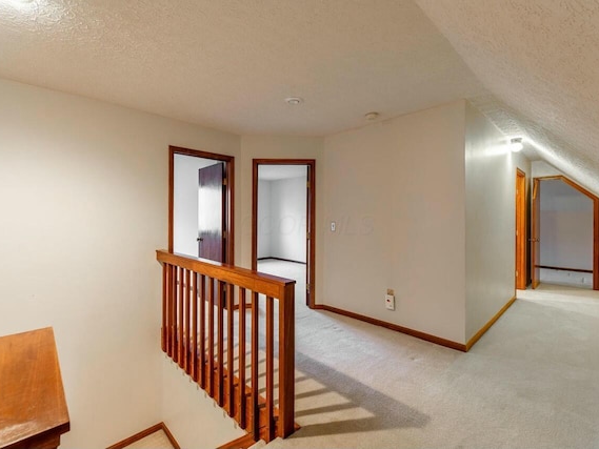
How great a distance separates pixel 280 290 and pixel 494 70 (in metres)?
1.83

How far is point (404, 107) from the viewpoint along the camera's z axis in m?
2.74

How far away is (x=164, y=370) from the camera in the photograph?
9.81ft

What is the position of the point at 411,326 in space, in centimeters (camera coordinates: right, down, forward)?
(112, 102, 291)

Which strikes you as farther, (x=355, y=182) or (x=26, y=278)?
(x=355, y=182)

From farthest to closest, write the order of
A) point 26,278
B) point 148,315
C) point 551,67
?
point 148,315 > point 26,278 > point 551,67

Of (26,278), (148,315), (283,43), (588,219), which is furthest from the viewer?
(588,219)

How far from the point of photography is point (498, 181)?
346 cm

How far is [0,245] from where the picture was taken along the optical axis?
2.26 m

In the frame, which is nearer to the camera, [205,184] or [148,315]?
[148,315]

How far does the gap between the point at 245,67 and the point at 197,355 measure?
7.36 feet

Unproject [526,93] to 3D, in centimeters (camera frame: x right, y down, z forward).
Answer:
(141, -81, 178)

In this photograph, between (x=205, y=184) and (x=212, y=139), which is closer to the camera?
(x=212, y=139)

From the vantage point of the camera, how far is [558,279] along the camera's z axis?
5.55 m

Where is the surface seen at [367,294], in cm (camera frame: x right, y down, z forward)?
(78, 80, 331)

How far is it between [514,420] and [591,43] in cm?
189

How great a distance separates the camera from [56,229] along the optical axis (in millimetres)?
2476

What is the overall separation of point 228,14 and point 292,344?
1757 mm

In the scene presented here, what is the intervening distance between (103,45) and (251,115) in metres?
1.37

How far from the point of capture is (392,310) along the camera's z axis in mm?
3076

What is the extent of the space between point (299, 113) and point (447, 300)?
227 centimetres

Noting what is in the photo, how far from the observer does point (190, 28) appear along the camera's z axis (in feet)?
5.35

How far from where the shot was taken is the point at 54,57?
1958 mm
